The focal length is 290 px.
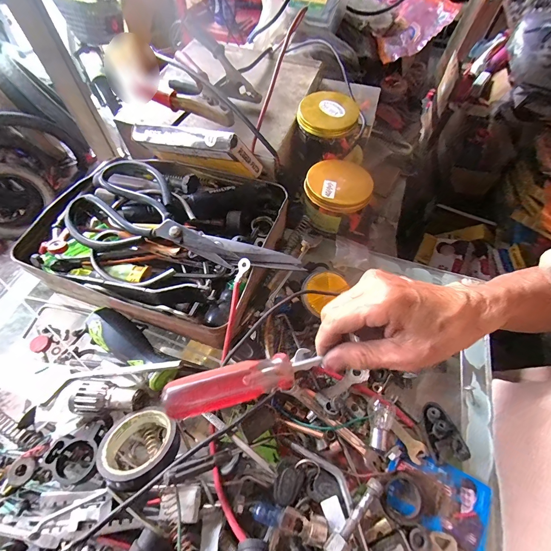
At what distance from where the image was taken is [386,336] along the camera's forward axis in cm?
21.8

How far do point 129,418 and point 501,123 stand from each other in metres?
1.89

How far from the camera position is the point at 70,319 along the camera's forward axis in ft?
1.03

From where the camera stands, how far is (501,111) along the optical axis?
1381mm

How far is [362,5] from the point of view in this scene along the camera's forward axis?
697mm

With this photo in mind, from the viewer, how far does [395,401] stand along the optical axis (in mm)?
281

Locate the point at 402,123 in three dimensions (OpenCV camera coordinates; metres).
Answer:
(0.309, -0.371, 0.704)

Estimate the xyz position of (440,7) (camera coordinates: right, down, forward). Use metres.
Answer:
(0.368, -0.598, 0.644)

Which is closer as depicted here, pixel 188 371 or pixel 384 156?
pixel 188 371

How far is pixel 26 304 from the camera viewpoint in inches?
12.65

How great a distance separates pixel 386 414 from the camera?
263mm

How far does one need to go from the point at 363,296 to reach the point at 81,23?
8.307 feet

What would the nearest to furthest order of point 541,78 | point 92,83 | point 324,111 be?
point 324,111 < point 541,78 < point 92,83

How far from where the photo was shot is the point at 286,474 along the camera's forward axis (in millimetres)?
246

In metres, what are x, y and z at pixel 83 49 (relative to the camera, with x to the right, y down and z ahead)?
(-1.289, -1.518, 1.947)

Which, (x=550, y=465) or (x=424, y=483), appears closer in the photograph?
(x=550, y=465)

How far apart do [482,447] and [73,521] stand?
14.27 inches

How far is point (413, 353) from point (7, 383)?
1.204 ft

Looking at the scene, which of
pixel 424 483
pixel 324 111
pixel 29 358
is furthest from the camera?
pixel 324 111

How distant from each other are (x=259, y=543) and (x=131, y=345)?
7.26 inches

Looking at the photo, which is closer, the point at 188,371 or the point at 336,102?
the point at 188,371

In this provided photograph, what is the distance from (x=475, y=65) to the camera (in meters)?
1.78

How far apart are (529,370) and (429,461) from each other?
0.645ft
